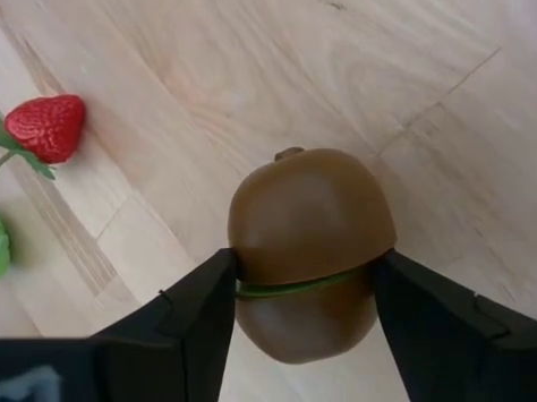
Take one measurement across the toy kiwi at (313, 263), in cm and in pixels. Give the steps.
True size ≈ 6.1 cm
Endpoints: (303, 150), (323, 358)
Apparent size = √((323 − 303)² + (358 − 150)²) = 209 px
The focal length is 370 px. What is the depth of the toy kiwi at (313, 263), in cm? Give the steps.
Depth = focal length × true size / apparent size = 370 × 6.1 / 209 = 10.8 cm
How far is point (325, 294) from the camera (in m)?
0.10
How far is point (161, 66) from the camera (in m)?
0.16
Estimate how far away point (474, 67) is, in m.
0.11
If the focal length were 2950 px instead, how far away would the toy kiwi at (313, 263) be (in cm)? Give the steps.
Depth = focal length × true size / apparent size = 2950 × 6.1 / 209 = 86.1 cm
